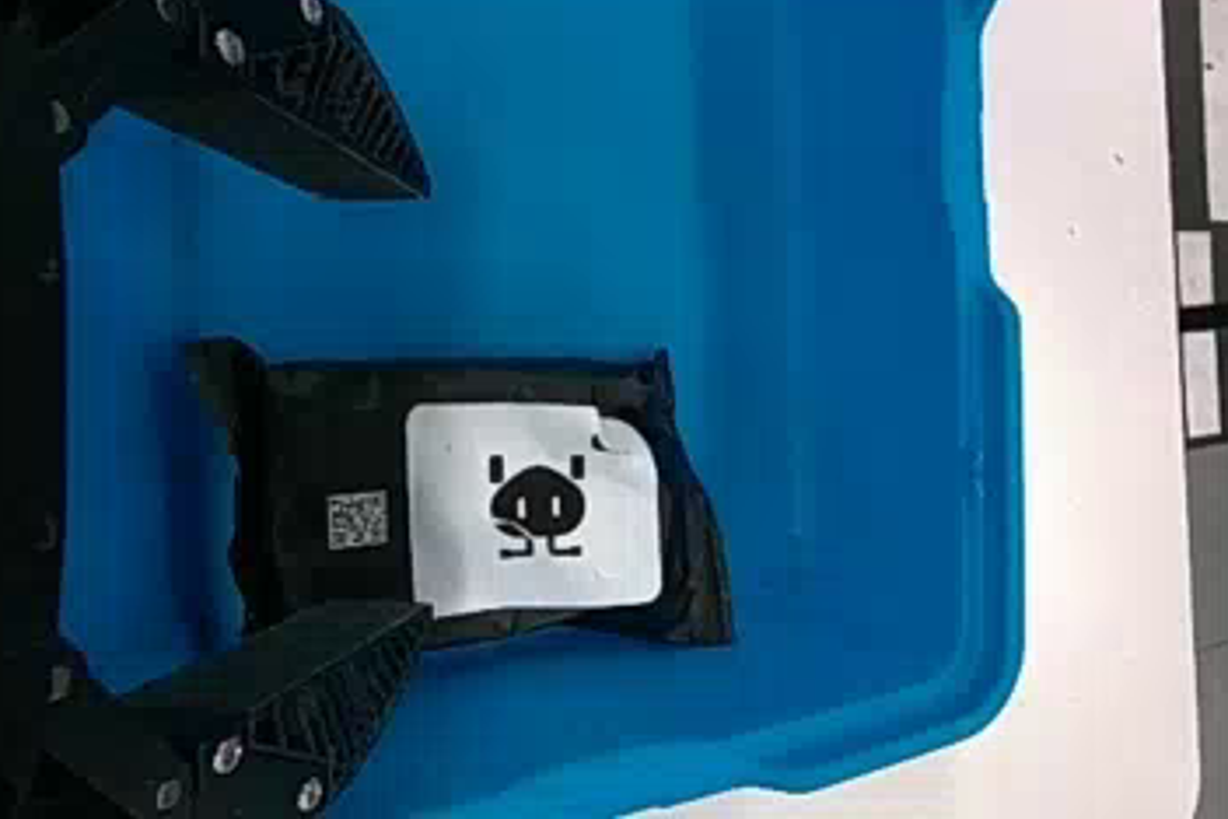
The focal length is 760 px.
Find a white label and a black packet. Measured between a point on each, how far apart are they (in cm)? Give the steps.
White label: pixel (533, 477), depth ~ 20.2 cm
Black packet: pixel (309, 414), depth ~ 18.5 cm
Gap across the image ~ 5.4 cm
Depth gap = 20.2 - 18.5 = 1.7 cm
Distance = sqrt(gap across the image**2 + depth gap**2) = sqrt(5.4**2 + 1.7**2) = 5.7 cm
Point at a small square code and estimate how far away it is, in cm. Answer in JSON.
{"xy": [358, 512], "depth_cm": 18.9}
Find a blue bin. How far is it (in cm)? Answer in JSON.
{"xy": [697, 134], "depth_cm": 25.6}
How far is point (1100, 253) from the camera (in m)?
0.329
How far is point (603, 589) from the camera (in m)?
0.204
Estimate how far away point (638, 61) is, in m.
0.248
